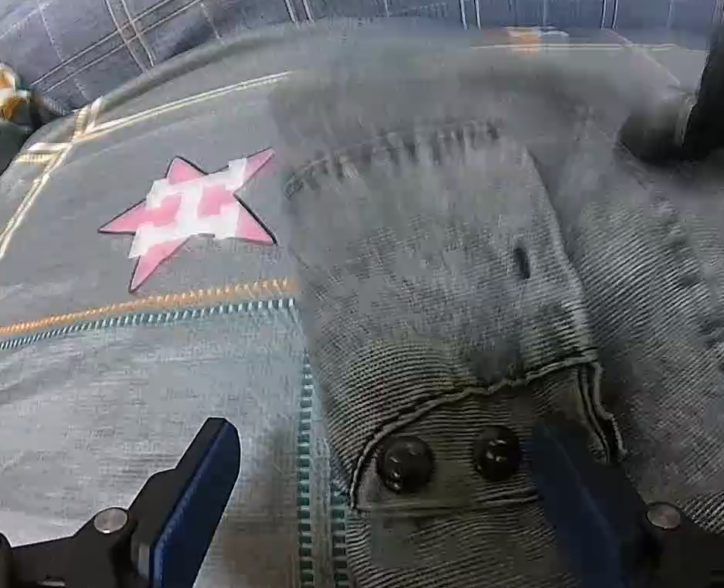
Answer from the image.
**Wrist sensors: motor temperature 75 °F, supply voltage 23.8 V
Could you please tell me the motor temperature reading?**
It is 75 °F.

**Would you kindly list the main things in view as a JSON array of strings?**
["grey denim garment", "patterned fabric cover", "pink and white star design", "gripper jaws"]

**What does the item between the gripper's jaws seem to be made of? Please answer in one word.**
Denim

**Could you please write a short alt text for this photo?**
A gripper reaches toward a grey garment with dark buttons lying on a patterned fabric surface.

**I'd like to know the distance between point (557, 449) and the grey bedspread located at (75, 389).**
It's about 183 mm.

